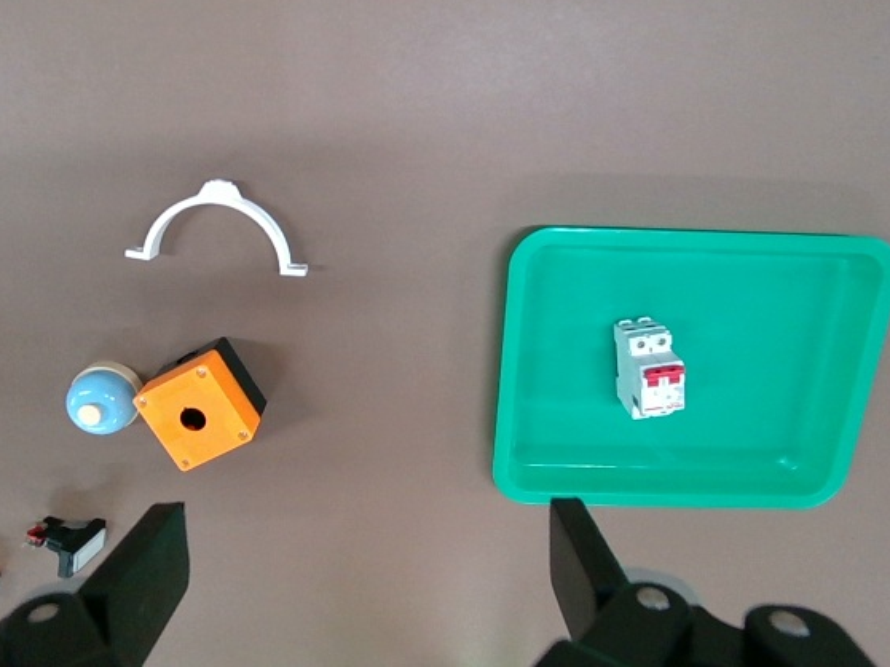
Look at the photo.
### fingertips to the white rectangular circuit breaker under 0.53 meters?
Yes

